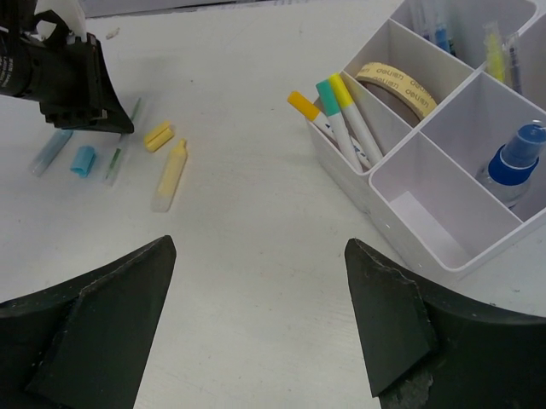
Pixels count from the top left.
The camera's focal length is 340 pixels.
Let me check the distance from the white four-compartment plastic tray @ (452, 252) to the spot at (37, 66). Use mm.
423 mm
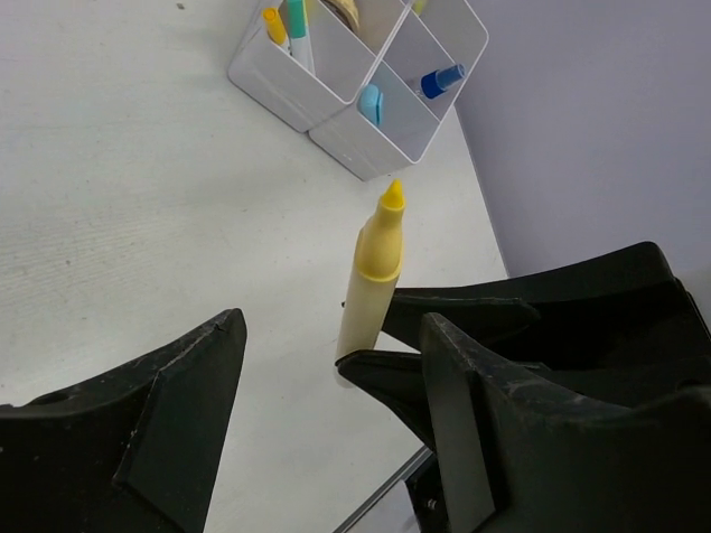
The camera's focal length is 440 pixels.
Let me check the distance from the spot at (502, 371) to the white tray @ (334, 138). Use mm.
378 mm
